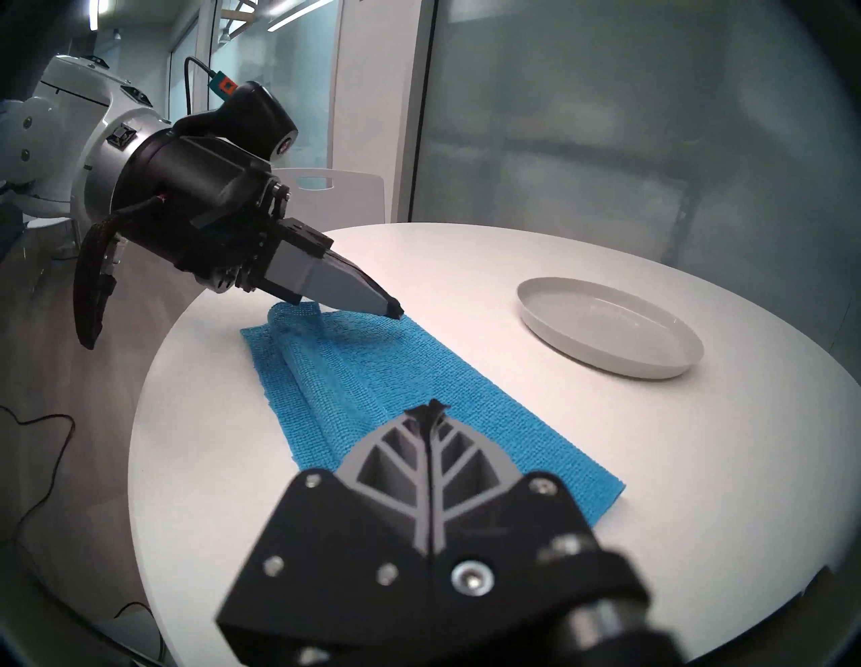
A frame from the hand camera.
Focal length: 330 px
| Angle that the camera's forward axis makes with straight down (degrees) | 61 |
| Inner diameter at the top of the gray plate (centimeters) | 17 |
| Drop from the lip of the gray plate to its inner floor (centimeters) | 2 |
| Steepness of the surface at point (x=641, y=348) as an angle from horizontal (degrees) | 3 |
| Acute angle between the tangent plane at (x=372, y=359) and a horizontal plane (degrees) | 2 |
